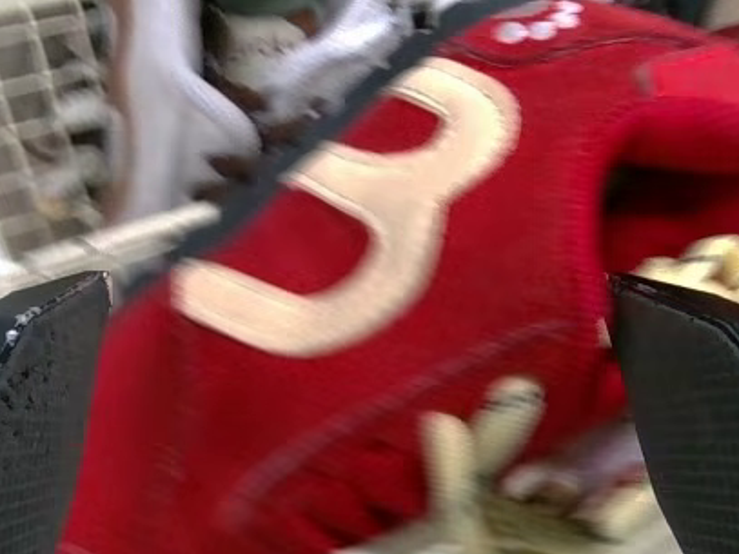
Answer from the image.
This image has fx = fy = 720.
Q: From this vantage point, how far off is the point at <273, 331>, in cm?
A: Estimated at 11.7 cm.
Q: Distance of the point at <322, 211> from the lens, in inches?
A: 4.9 in from the camera.
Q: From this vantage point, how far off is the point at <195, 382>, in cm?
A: Looks like 11.9 cm.
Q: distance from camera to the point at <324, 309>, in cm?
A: I'd say 11.7 cm.
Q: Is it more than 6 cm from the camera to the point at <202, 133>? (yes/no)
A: Yes
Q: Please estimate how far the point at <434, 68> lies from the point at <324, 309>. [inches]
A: About 1.9 in apart.
